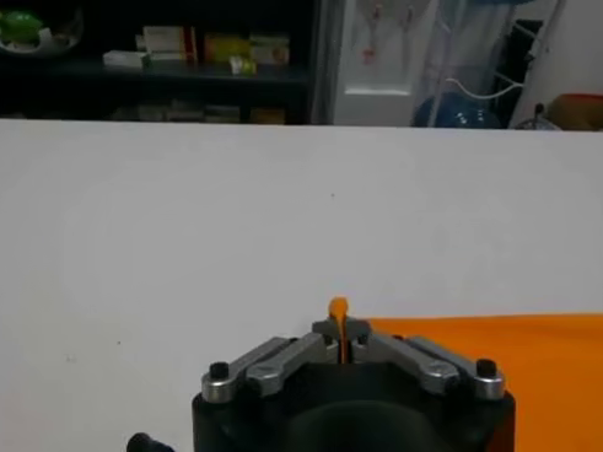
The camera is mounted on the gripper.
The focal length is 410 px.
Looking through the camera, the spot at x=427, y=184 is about 34.8 centimetres away.
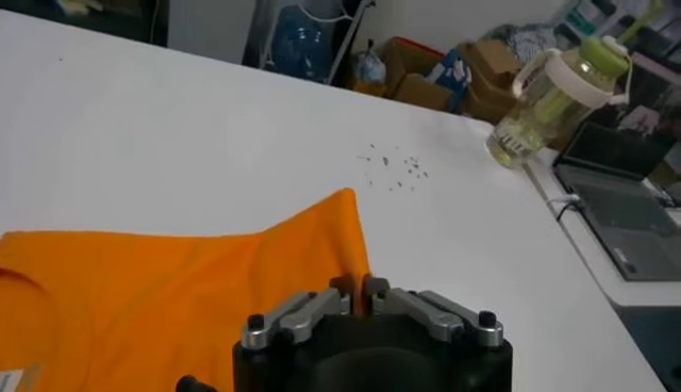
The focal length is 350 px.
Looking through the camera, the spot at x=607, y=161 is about 75.9 centimetres away.
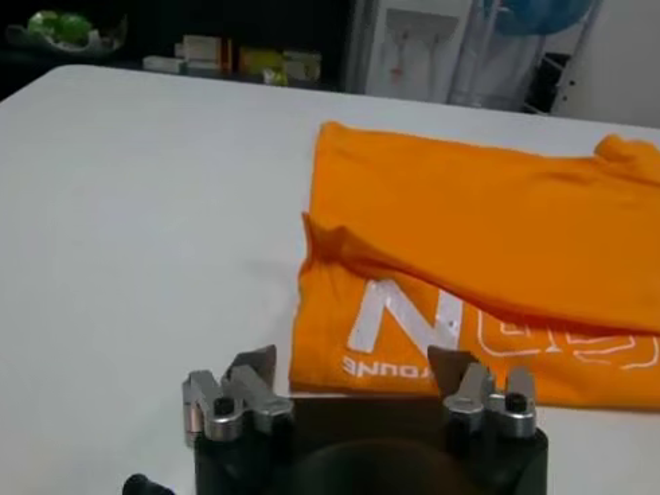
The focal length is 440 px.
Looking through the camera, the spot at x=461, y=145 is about 48.0 centimetres away.
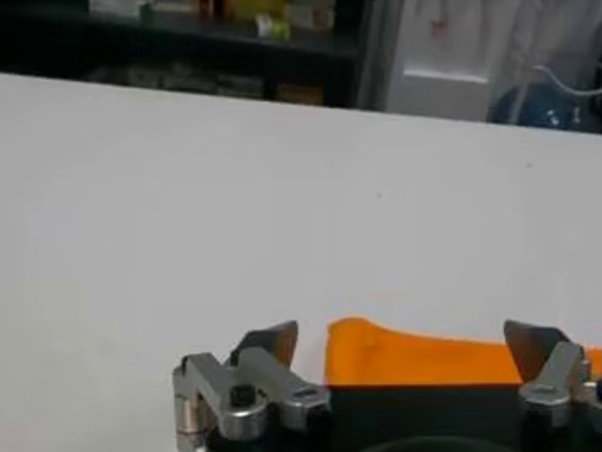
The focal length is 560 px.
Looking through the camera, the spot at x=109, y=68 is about 172.9 centimetres away.
